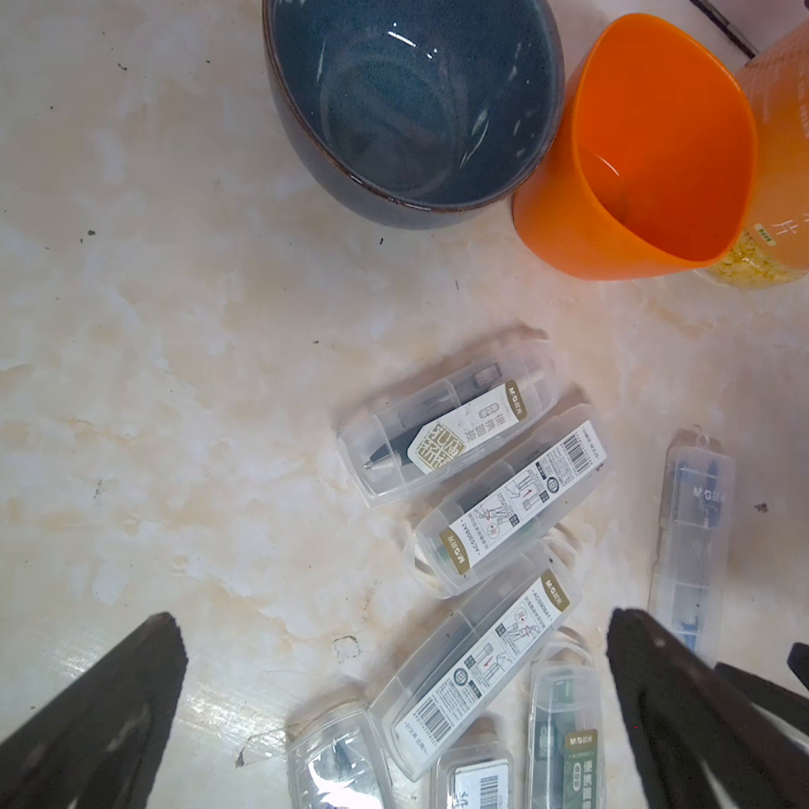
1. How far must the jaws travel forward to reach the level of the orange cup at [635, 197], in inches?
About 9.9 inches along the axis.
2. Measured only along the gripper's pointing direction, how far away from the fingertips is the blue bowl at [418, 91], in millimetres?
234 millimetres or so.
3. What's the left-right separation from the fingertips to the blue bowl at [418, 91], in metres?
Roughly 0.016 metres right for the blue bowl at [418, 91].
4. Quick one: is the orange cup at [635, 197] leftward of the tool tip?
No
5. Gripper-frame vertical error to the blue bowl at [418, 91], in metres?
For the arm to point straight at the blue bowl at [418, 91], its up/down shift in the gripper frame is 0.112 metres up.
